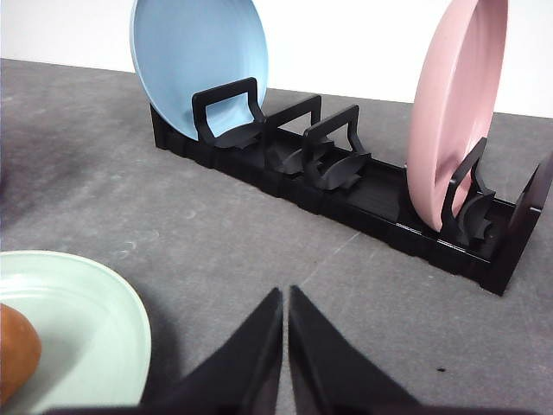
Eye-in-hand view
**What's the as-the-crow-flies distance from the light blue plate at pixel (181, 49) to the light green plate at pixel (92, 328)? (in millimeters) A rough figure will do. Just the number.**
324

